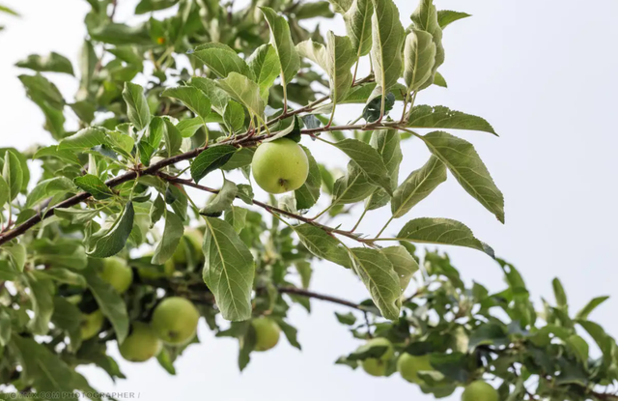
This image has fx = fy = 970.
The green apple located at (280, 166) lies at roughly 77.4 centimetres from the camera.
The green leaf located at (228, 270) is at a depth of 86.4 centimetres.
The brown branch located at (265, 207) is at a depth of 85.6 centimetres.
